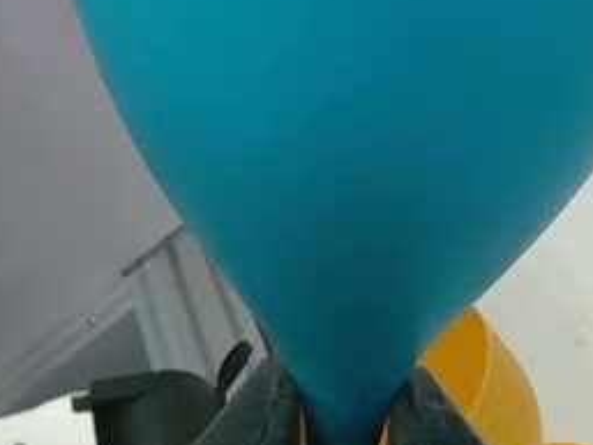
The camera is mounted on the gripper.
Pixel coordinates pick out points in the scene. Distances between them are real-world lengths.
As the crow flies, point [47, 314] to point [455, 432] is 75.2 cm.
The estimated distance from point [372, 367] to point [361, 125] is 3.3 cm.
The camera sees point [368, 275] at a depth of 11.1 cm.
Point [374, 393] has a depth from the camera of 12.2 cm.
From the lens, point [430, 8] is about 9.4 cm away.
The estimated distance from point [368, 275] to point [374, 393] is 1.8 cm.
Comparing point [455, 432] and point [47, 314], the more distant object is point [47, 314].
The distance between the lens and point [372, 367] is 12.0 cm.
